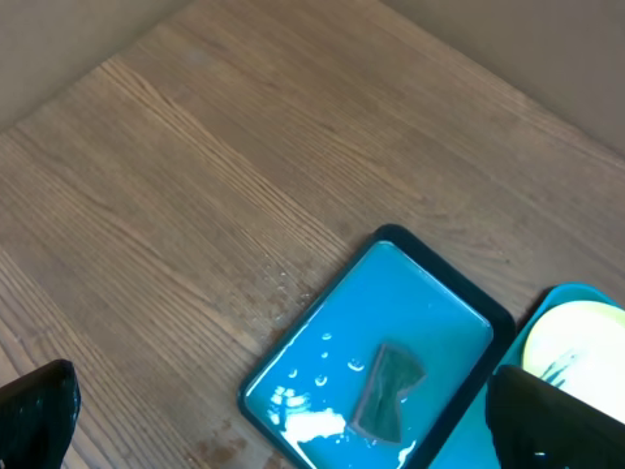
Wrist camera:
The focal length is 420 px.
How far away does the spot at (90, 447) sit from the point where this was shot? Reply in plain English.
Answer: I'd estimate 404 millimetres.
Estimate how far from the lens the spot at (494, 340) is. Reply in plain English.
Answer: Close to 492 millimetres.
In this picture, how far from the camera is the spot at (388, 143)? Reply in plain English.
Answer: About 583 millimetres from the camera.
Which is closer: the spot at (107, 375), the spot at (434, 288)? Reply in plain English.
Answer: The nearer one is the spot at (107, 375).
Would the spot at (202, 283) be more than 400 millimetres from the camera in this shot? Yes or no?
Answer: yes
